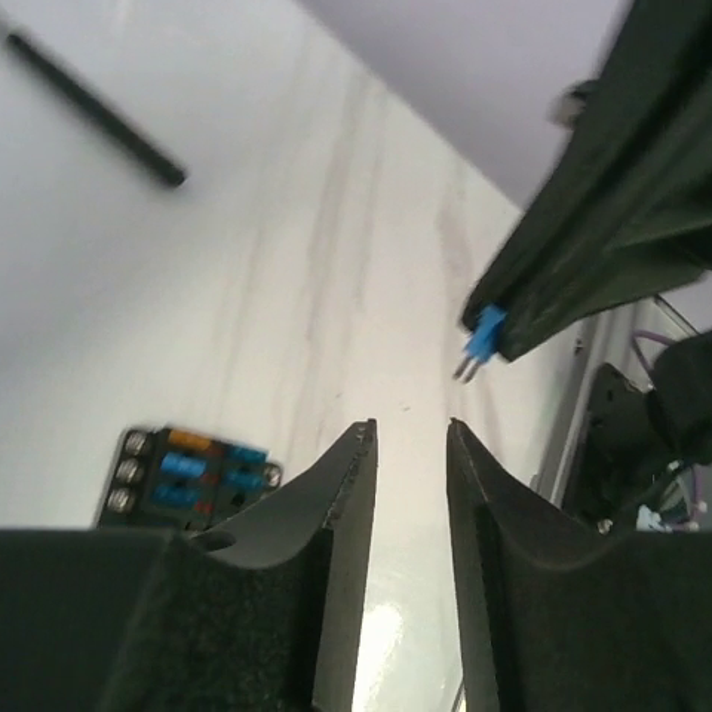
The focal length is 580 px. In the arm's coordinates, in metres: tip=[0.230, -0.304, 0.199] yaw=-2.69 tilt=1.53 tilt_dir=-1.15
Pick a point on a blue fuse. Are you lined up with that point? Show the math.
Blue fuse: pixel (181, 466)
Where the gripper would land if lowered vertically: (183, 596)
Error right in the image ~ -0.020 m
Error up in the image ~ 0.052 m
Image right, in the arm's axes = (cos(yaw), sin(yaw)) = (cos(-2.69), sin(-2.69)) = (-0.900, -0.436)
Image up, in the arm's axes = (-sin(yaw), cos(yaw)) = (0.436, -0.900)
Move = error right * image right + error up * image up = -0.020 * (-0.900, -0.436) + 0.052 * (0.436, -0.900) = (0.041, -0.038) m
New position = tip + move = (0.230, -0.304) + (0.041, -0.038) = (0.271, -0.342) m
Distance to move = sqrt(0.041**2 + (-0.038)**2) = 0.056 m
Lined up (within 0.02 m)? 0.056 >= 0.02, so no
